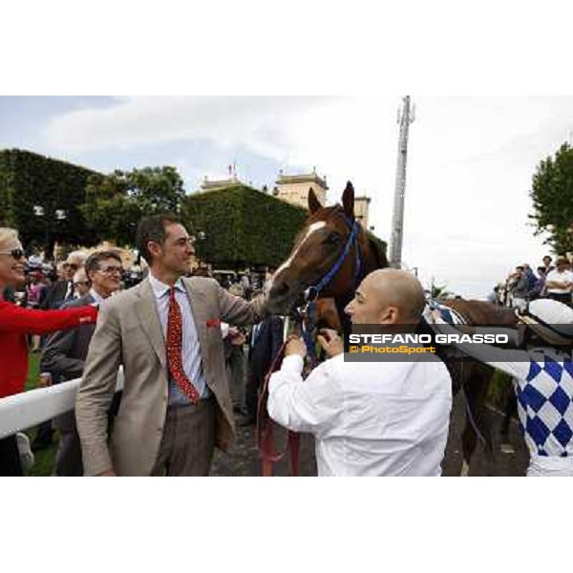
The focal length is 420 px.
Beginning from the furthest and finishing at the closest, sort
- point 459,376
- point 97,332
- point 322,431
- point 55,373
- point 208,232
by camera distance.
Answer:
point 208,232
point 55,373
point 459,376
point 97,332
point 322,431

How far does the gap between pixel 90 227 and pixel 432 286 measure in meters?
7.40

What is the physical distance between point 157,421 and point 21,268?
1.29 m

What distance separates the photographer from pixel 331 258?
8.96 feet

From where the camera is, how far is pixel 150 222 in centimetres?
217

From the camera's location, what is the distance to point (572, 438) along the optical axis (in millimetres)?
2082

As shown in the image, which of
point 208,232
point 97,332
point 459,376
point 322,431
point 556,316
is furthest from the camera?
point 208,232

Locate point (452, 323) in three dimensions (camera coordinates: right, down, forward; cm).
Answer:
(115, 26, 291)

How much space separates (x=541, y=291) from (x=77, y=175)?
7538 millimetres

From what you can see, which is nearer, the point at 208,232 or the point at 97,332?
the point at 97,332

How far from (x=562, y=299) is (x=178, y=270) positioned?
3929 mm

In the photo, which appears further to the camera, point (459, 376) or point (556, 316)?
point (459, 376)

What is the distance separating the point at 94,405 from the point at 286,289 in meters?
1.28

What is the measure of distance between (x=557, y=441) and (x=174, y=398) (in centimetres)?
191

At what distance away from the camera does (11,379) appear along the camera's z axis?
92.9 inches

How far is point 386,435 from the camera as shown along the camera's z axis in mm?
1489

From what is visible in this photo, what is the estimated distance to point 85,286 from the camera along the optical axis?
4.23m

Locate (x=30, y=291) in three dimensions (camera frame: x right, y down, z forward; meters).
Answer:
(-6.21, 0.13, 10.12)

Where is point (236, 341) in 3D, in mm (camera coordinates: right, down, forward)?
(-329, 360, 2738)

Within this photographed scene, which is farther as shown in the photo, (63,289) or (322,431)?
(63,289)

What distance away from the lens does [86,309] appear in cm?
239

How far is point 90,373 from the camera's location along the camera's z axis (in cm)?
187

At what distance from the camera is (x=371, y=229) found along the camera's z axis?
3.08 m
